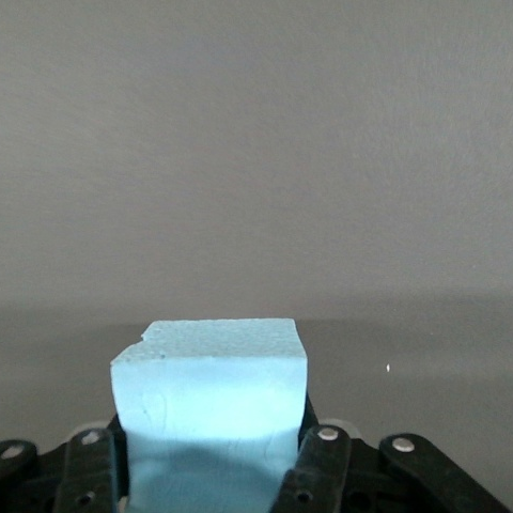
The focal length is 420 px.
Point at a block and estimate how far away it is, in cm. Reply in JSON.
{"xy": [210, 392], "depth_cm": 11.8}
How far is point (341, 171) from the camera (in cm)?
22.3
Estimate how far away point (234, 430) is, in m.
0.12
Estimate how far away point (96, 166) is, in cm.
22.4
